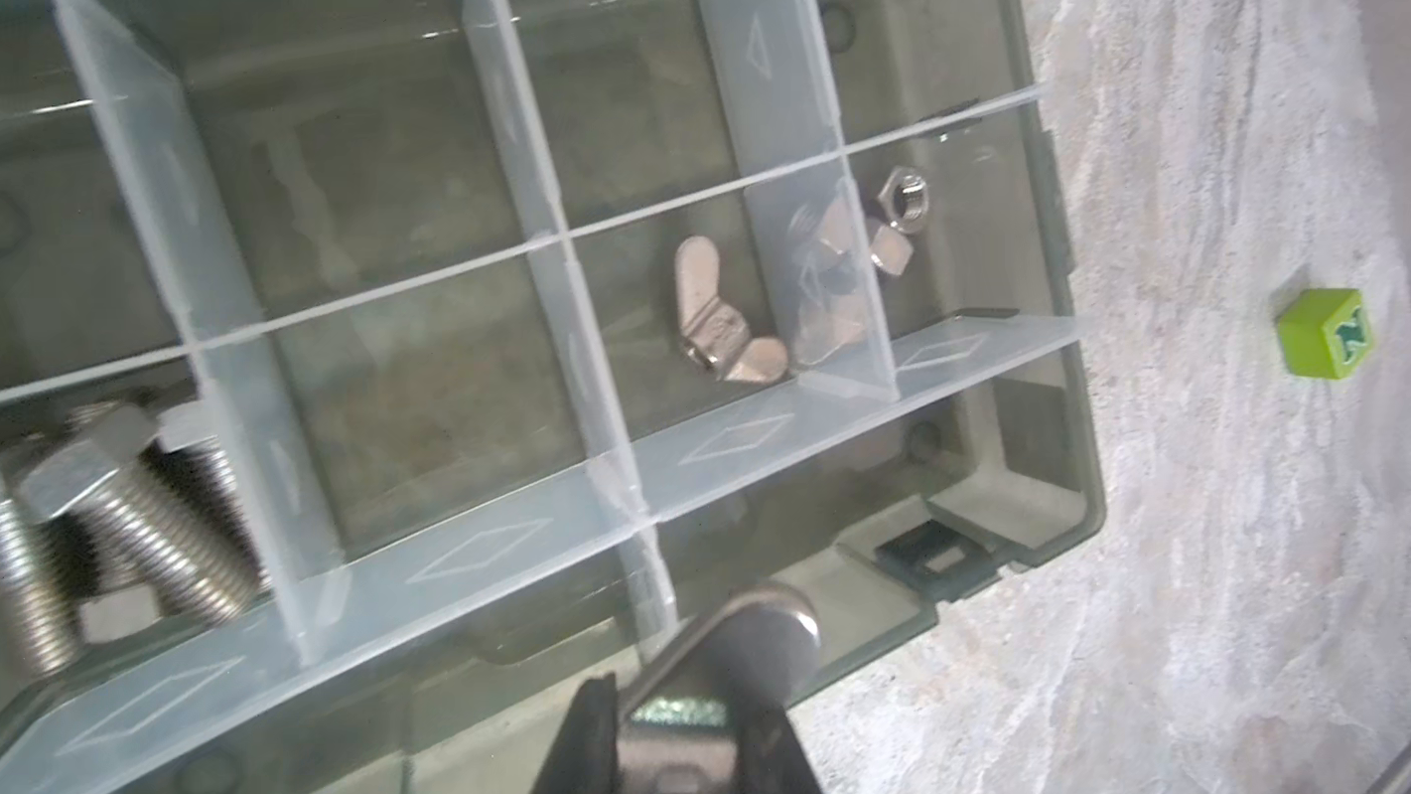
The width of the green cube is 4.3 centimeters.
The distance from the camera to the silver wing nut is 9.4 centimeters.
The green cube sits 30.8 centimeters from the camera.
